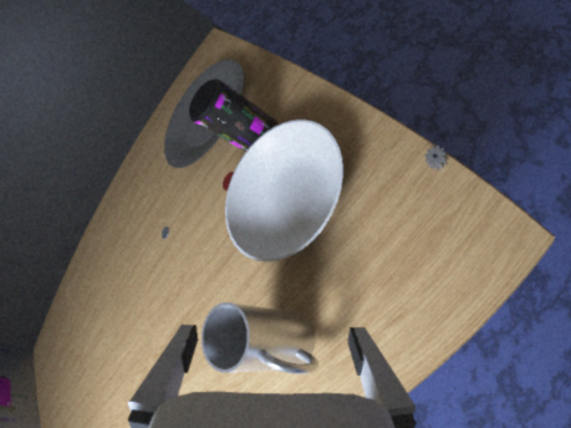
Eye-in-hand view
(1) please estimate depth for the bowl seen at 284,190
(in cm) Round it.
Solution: about 44cm
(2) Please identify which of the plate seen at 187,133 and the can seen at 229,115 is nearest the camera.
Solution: the can
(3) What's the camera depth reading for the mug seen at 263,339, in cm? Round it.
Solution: about 29cm
